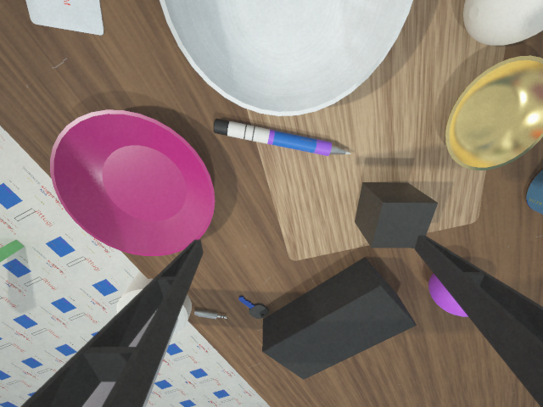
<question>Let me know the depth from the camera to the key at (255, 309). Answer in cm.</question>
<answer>32.3</answer>
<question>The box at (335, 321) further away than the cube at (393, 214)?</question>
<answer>yes</answer>
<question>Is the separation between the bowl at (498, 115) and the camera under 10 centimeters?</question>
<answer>no</answer>
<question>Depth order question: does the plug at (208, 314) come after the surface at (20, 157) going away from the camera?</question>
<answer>no</answer>
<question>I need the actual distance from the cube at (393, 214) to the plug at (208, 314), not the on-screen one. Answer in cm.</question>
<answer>26.6</answer>
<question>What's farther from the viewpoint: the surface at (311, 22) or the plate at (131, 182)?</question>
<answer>plate at (131, 182)</answer>
